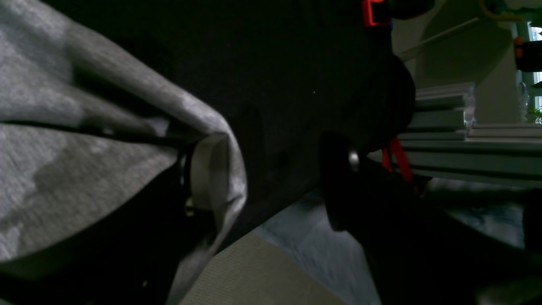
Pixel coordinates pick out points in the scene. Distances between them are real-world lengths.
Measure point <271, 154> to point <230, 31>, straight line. Roughly 9.5 centimetres
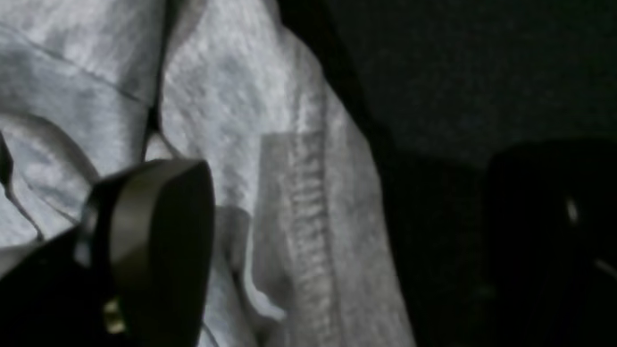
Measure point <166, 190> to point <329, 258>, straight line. Roughly 5.0 centimetres
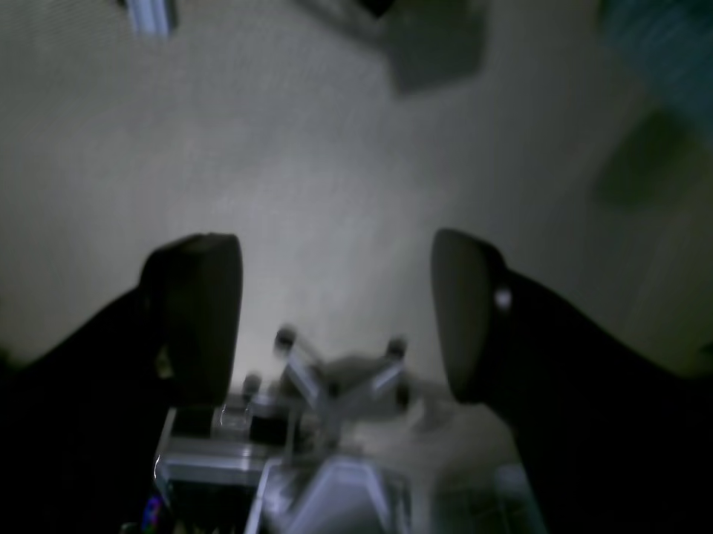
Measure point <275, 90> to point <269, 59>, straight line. Roughly 1.3 centimetres
